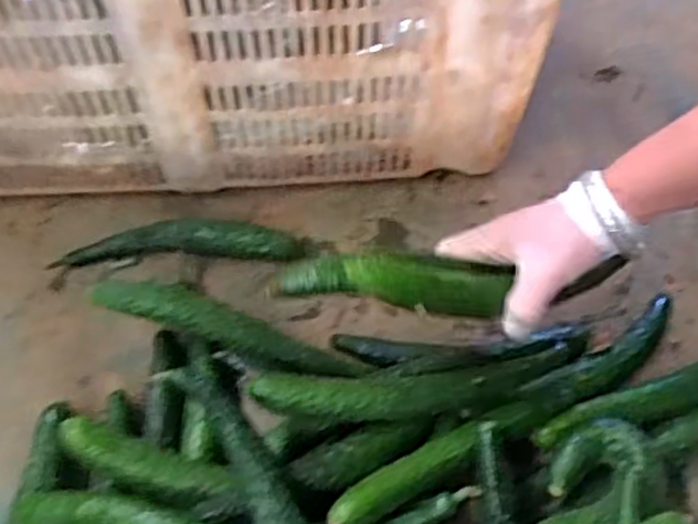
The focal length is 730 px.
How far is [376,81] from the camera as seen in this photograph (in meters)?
0.58

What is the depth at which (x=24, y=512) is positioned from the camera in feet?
1.56

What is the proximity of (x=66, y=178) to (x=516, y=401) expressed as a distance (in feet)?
1.42

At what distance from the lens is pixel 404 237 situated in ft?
2.21

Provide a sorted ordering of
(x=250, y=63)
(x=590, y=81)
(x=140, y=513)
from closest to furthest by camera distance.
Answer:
1. (x=140, y=513)
2. (x=250, y=63)
3. (x=590, y=81)

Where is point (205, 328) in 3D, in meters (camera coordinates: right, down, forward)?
(-0.111, 0.052, 0.569)

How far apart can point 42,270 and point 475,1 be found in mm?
431

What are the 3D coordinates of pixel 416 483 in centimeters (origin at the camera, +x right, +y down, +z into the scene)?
(4.4, 14.4, 47.5)

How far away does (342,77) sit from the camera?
0.56 m

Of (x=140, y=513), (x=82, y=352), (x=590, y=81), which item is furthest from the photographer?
(x=590, y=81)

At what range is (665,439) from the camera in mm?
532

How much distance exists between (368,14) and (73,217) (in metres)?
0.34

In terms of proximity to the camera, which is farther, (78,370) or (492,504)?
(78,370)

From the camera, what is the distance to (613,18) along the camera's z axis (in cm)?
85.7

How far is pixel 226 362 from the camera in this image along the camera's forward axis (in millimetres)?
565

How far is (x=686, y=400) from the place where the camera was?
1.811 feet

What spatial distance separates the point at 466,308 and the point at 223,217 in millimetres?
293

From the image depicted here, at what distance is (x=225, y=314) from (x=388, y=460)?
175mm

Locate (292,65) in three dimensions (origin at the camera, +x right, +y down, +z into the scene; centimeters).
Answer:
(-4.3, -14.8, 55.2)

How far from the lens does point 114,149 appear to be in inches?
24.68

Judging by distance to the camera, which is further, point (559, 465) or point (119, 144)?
point (119, 144)

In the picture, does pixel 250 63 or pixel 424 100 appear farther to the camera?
pixel 424 100

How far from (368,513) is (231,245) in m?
0.27
